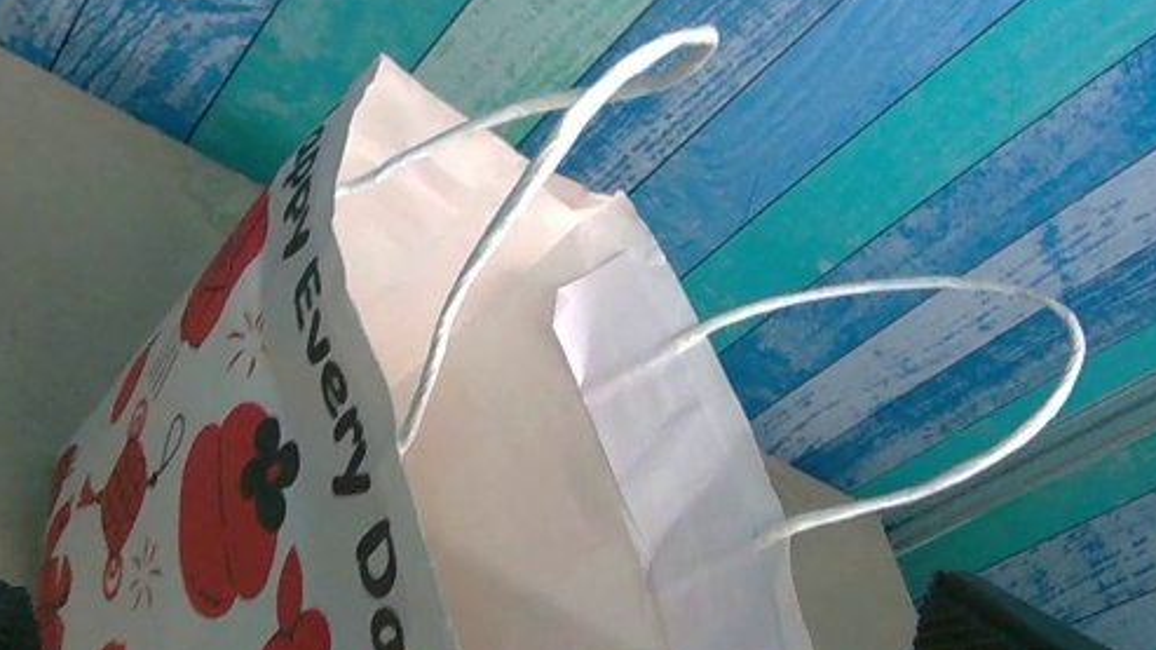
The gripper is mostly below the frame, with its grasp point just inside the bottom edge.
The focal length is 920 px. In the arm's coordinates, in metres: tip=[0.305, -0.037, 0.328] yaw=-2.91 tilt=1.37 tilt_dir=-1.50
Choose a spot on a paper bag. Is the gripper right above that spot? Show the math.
Paper bag: pixel (277, 543)
Going straight down, the gripper lands: below the image
Gap right in the image ≈ 0.024 m
Gap up in the image ≈ 0.079 m
Image right, in the arm's axes = (cos(yaw), sin(yaw)) = (cos(-2.91), sin(-2.91)) = (-0.973, -0.230)
Image up, in the arm's axes = (-sin(yaw), cos(yaw)) = (0.230, -0.973)
Move = gap right × image right + gap up × image up = 0.024 × (-0.973, -0.230) + 0.079 × (0.230, -0.973) = (-0.005, -0.082) m
Target = tip + move = (0.305, -0.037) + (-0.005, -0.082) = (0.300, -0.119) m
Length of the move = √((-0.005)² + (-0.082)²) = 0.082 m
Lined up (within 0.02 m)? 0.082 ≥ 0.02, so no
